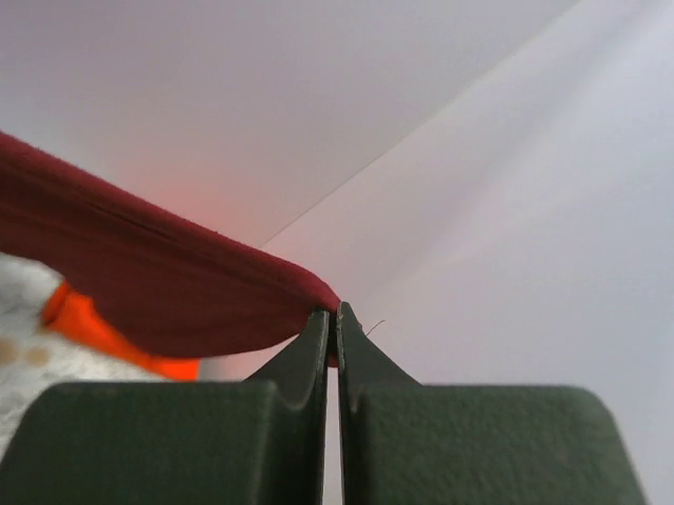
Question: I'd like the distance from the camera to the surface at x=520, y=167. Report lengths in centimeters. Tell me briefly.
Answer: The depth at the surface at x=520, y=167 is 44.6 cm.

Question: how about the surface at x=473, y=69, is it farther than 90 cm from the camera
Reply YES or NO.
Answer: NO.

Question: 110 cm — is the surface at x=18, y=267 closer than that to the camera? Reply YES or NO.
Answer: YES.

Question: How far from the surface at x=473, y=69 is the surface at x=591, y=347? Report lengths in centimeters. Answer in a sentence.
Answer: The distance from the surface at x=591, y=347 to the surface at x=473, y=69 is 38.2 cm.

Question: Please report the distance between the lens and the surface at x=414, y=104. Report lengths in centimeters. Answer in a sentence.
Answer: The camera sees the surface at x=414, y=104 at a depth of 57.3 cm.

